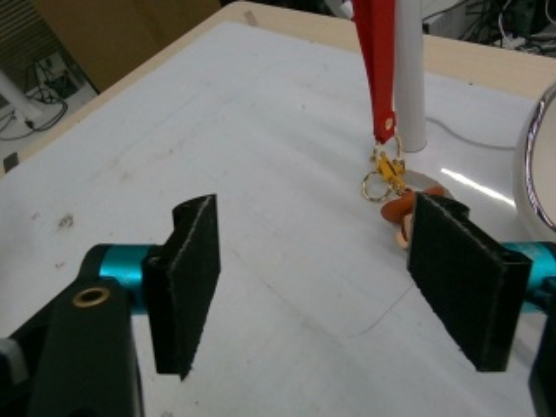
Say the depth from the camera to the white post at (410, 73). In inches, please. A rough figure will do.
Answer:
roughly 9 inches
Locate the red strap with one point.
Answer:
(377, 65)
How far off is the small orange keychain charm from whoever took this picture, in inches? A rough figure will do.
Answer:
roughly 9 inches
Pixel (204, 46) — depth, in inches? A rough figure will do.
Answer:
roughly 21 inches
